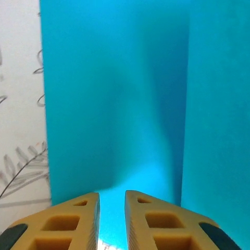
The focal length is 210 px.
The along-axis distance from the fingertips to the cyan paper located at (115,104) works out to 0.3 inches.
